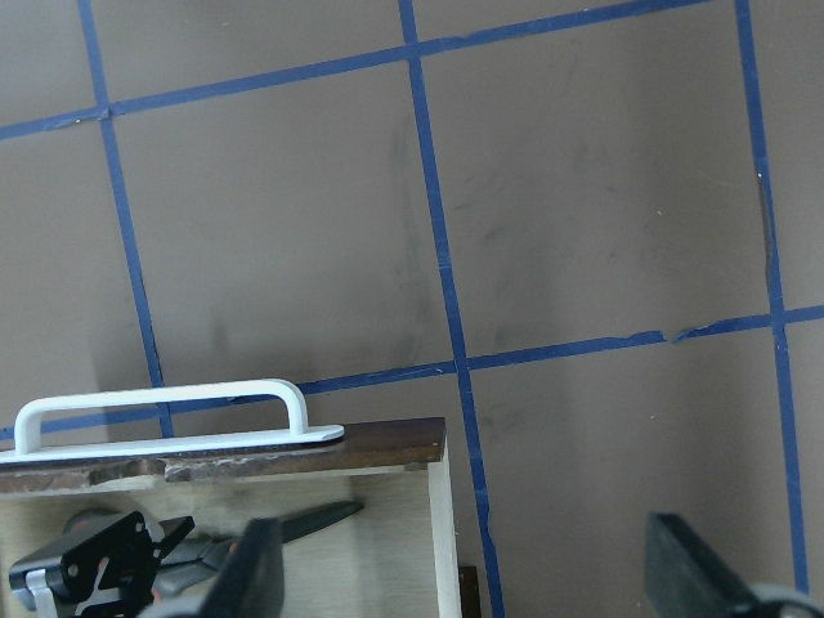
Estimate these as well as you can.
Query: how far to the white handle from the fingertips
Measure in cm. No need to be exact.
Result: 29
